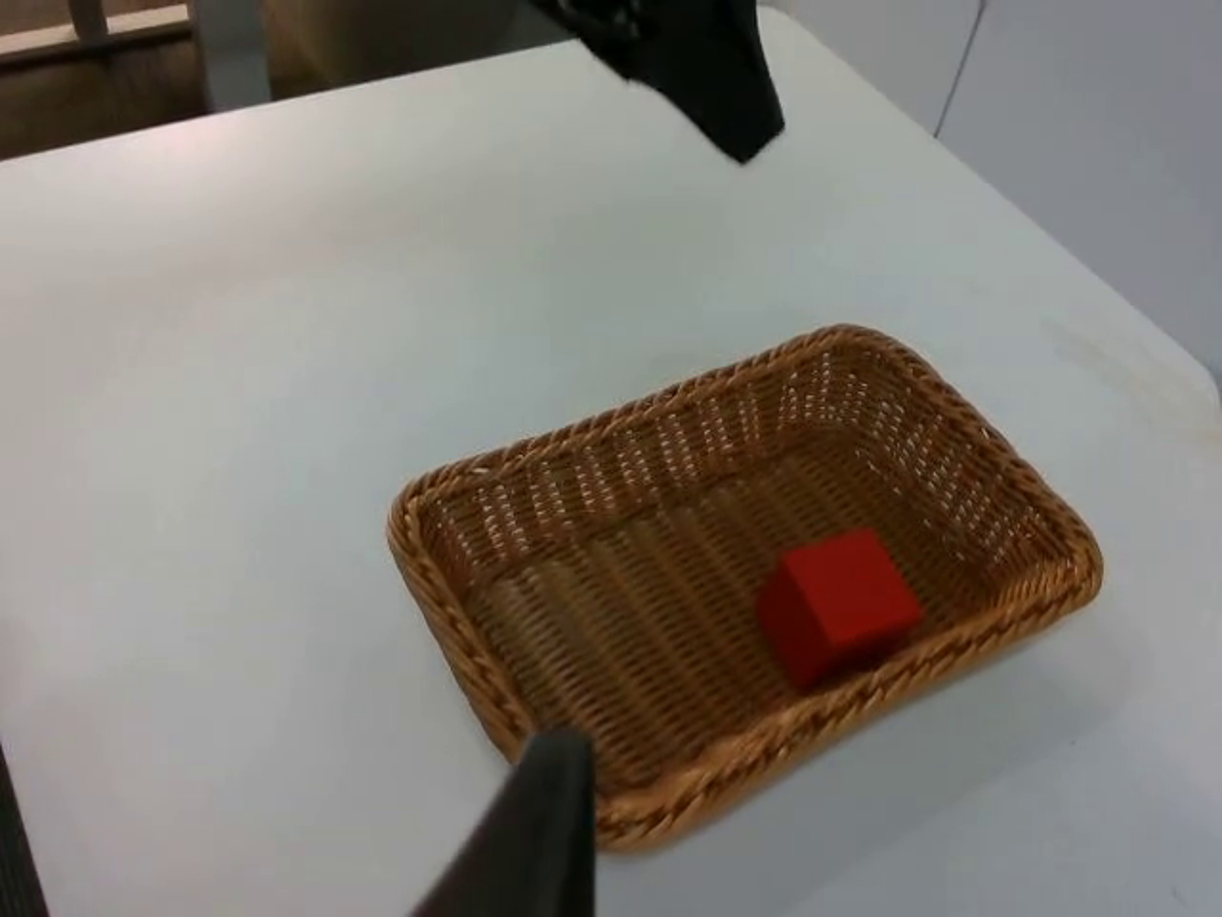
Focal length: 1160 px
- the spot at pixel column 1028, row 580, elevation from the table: 0.039 m
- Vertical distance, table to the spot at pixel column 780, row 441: 0.015 m
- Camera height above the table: 0.467 m
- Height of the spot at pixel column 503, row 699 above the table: 0.062 m
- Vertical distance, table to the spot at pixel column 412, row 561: 0.066 m
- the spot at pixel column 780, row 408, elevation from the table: 0.035 m
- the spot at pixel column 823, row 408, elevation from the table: 0.026 m
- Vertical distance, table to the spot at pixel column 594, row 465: 0.045 m
